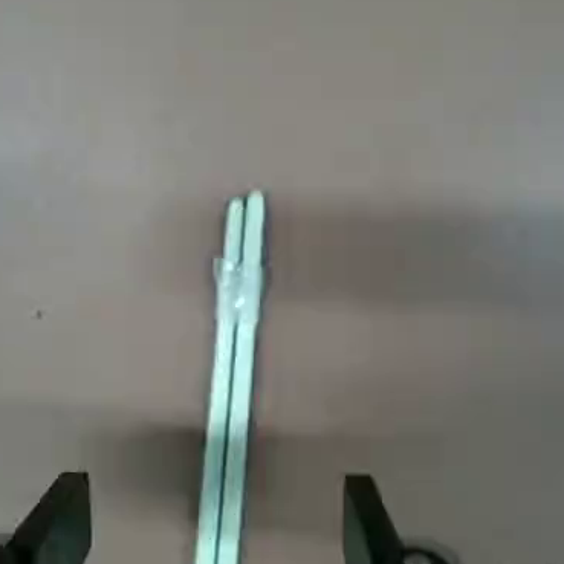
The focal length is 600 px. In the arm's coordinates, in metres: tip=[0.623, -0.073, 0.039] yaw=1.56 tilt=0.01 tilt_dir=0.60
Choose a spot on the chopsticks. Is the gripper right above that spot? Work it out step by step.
Chopsticks: at (234, 404)
Going straight down, the gripper lands at: (226, 441)
Gap right in the picture ~ 0.003 m
Gap up in the picture ~ 0.013 m
Picture right, in the arm's axes = (cos(yaw), sin(yaw)) = (cos(1.56), sin(1.56)) = (0.011, 1.000)
Picture up, in the arm's axes = (-sin(yaw), cos(yaw)) = (-1.000, 0.011)
Move = gap right * picture right + gap up * picture up = 0.003 * (0.011, 1.000) + 0.013 * (-1.000, 0.011) = (-0.013, 0.003) m
Goal = tip + move = (0.623, -0.073) + (-0.013, 0.003) = (0.610, -0.070) m
Length of the move = sqrt((-0.013)**2 + 0.003**2) = 0.013 m
Lined up (within 0.02 m)? 0.013 < 0.02, so yes
